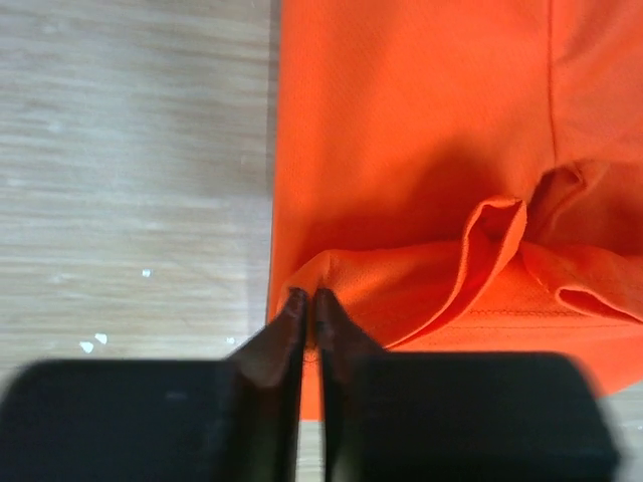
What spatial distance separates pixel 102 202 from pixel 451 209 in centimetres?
14.4

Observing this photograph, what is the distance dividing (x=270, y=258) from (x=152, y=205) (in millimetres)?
56

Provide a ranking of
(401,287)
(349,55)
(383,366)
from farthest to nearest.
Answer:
(401,287) > (349,55) > (383,366)

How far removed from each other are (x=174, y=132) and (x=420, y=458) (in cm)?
14.6

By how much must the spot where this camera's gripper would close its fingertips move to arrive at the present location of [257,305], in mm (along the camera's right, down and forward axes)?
(-30, 14, 53)

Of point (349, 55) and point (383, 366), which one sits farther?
point (349, 55)

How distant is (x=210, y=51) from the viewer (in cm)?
13.4

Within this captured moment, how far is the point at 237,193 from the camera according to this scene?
16.6cm

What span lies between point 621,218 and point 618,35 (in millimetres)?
76

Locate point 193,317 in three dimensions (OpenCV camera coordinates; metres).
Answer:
(-0.066, 0.038, 0.202)

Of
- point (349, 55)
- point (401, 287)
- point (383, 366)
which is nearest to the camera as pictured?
point (383, 366)

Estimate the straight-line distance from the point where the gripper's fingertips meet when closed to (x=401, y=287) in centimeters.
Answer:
3.5

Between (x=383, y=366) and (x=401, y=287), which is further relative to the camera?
(x=401, y=287)

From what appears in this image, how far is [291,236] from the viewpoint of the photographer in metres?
0.17

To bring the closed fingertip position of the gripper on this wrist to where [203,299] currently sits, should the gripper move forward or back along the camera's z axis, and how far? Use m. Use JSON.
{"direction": "forward", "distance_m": 0.047}

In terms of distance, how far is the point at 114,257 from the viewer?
0.578ft

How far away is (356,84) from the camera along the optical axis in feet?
0.46

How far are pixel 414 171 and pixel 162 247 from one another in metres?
0.11

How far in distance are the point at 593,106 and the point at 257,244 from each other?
147 millimetres

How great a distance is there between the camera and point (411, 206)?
163 mm

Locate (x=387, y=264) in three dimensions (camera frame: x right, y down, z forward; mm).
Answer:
(25, 8, 153)

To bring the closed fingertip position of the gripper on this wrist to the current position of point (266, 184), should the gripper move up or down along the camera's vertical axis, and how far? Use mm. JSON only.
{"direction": "up", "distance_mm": 43}

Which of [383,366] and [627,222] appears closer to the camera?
[383,366]

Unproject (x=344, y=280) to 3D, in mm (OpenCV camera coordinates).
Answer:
(8, 14, 153)

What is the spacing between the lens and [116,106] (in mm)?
141

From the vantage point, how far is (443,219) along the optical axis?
6.53 inches

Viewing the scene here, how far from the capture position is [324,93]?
14.0 centimetres
